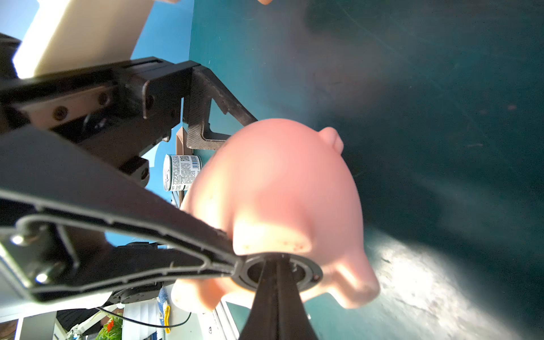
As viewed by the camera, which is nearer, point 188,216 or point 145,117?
point 188,216

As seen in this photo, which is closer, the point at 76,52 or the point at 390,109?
the point at 76,52

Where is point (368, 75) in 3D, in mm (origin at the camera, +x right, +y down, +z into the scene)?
(67, -55, 130)

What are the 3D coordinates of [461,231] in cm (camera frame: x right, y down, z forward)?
(9.3, 3.2, 9.3)

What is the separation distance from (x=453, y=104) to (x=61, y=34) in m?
0.18

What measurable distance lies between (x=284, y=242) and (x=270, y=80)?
0.18m

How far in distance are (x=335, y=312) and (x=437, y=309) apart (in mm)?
69

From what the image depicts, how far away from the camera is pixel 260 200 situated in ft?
0.25

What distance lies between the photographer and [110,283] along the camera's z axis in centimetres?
7.9

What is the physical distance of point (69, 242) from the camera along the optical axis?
69mm

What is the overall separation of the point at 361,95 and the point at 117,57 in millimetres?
155

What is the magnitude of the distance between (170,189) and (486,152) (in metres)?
0.42

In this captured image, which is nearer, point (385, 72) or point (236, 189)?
point (236, 189)

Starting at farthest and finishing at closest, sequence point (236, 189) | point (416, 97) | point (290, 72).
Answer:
point (290, 72), point (416, 97), point (236, 189)

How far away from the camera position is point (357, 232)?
0.302 feet

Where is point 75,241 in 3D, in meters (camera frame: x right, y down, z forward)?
(-0.073, 0.028, 0.071)

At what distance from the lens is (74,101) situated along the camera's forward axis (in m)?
0.09

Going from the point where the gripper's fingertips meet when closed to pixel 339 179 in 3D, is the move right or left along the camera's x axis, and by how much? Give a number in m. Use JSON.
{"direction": "right", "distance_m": 0.033}

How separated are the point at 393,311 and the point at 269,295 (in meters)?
0.09

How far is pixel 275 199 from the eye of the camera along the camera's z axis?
77mm

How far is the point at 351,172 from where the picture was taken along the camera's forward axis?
13.7cm

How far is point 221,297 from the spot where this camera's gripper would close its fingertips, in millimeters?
31

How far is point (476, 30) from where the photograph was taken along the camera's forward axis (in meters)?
0.09

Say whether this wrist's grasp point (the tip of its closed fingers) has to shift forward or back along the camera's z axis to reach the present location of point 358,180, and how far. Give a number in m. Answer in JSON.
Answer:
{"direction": "forward", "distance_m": 0.038}

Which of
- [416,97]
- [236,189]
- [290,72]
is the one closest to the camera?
[236,189]

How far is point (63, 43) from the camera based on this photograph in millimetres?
82

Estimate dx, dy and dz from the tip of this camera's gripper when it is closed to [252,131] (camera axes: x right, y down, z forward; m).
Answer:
(-0.010, -0.066, 0.005)
